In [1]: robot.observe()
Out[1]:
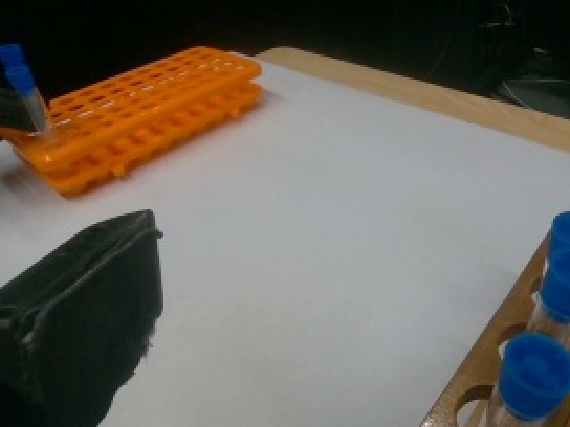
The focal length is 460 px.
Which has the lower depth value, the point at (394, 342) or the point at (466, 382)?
The point at (466, 382).
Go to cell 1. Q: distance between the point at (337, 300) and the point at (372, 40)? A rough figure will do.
Around 1.49 meters.
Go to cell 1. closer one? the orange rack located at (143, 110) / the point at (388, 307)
The point at (388, 307).
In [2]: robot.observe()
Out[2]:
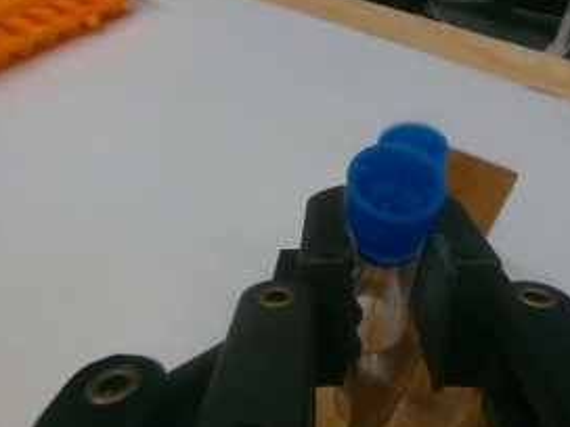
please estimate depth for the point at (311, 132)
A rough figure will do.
Around 0.31 meters.
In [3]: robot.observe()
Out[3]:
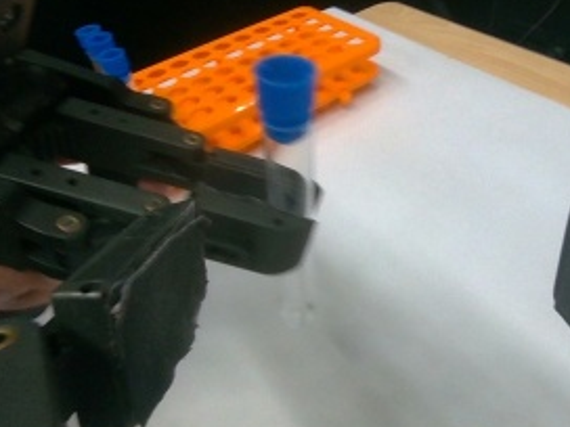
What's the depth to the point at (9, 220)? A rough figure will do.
Around 0.12 meters.
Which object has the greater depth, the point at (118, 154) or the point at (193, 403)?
The point at (193, 403).
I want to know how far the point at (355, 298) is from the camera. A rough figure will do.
Around 0.27 meters.
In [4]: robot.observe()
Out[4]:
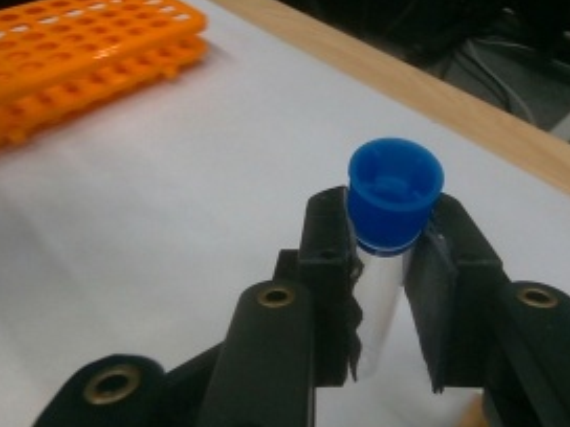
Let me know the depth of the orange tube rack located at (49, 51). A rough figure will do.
Around 0.38 meters.
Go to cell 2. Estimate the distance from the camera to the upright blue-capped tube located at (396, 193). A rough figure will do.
Around 0.08 meters.
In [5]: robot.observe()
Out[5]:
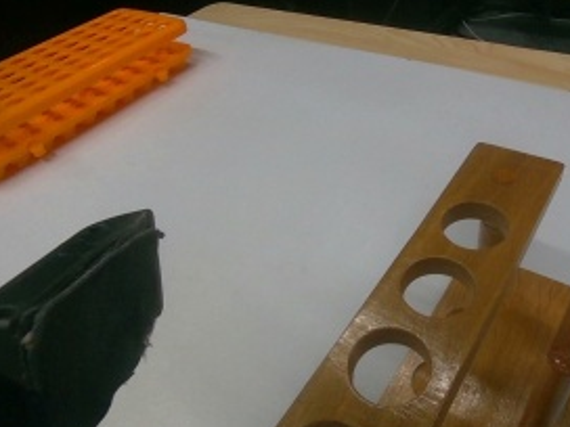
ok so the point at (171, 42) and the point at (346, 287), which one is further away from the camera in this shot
The point at (171, 42).
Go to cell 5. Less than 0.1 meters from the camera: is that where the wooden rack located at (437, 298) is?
No.
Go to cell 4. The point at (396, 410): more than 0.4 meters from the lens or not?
No.
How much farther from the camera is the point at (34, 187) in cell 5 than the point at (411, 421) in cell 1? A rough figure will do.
0.17 meters.
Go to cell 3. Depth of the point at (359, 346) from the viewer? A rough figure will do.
Around 0.25 meters.
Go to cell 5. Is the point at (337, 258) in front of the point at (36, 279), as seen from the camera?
No.
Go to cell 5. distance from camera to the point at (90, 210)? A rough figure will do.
Around 0.35 meters.
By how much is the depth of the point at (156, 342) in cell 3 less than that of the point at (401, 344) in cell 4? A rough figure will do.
0.18 meters.
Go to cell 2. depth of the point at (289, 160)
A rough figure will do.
Around 0.29 meters.
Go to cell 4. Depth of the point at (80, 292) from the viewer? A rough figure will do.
Around 0.28 meters.
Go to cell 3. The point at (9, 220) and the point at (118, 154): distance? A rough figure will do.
Around 0.05 meters.
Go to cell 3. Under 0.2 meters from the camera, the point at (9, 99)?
Yes.
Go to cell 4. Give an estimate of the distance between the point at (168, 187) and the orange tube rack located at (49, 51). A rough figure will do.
Around 0.15 meters.
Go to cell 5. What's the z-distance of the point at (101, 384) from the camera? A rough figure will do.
Around 0.07 meters.
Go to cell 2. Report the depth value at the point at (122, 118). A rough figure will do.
Around 0.33 meters.
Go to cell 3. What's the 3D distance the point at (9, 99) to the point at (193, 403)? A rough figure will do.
Around 0.17 meters.
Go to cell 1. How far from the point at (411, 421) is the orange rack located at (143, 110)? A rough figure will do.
Around 0.36 meters.
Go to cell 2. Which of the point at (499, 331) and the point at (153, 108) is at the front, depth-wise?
The point at (499, 331).
